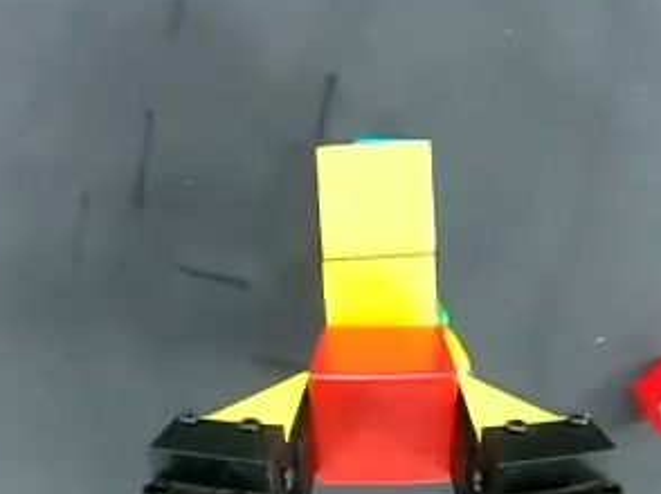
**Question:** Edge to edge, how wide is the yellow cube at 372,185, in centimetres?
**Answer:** 3.0 cm

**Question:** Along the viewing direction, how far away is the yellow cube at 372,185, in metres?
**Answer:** 0.125 m

